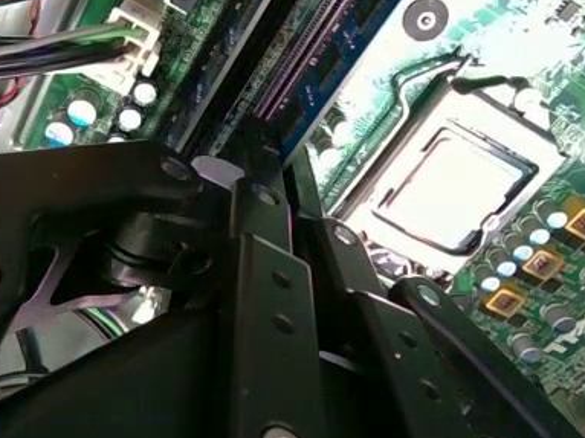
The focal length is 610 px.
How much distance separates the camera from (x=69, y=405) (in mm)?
66

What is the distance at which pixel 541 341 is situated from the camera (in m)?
0.236

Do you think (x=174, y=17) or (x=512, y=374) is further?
(x=174, y=17)

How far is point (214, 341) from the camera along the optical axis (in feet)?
0.286

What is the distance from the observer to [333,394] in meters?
0.091

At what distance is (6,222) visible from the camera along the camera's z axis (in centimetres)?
8.0

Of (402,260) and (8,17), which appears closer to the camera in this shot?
(8,17)

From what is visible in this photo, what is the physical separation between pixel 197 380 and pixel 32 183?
40 millimetres

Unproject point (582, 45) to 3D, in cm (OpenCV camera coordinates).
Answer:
(7.8, -4.7, 17.2)

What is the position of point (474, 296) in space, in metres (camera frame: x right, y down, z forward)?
(0.062, 0.027, 0.220)

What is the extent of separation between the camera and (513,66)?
0.173m

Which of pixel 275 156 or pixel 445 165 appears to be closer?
pixel 275 156

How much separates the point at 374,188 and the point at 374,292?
71 mm

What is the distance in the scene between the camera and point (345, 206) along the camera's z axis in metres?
0.189

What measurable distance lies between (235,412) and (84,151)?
0.058 m

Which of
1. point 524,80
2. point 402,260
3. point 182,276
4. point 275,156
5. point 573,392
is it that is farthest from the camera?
point 573,392

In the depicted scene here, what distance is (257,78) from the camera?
0.158 meters

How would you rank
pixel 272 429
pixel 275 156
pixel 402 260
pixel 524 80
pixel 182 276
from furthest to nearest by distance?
pixel 402 260 > pixel 524 80 > pixel 275 156 > pixel 182 276 > pixel 272 429

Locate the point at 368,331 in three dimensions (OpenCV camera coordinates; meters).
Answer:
(0.012, 0.018, 0.100)

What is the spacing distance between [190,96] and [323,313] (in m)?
0.069

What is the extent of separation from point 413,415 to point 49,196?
0.202ft

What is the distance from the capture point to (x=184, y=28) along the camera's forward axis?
157 millimetres
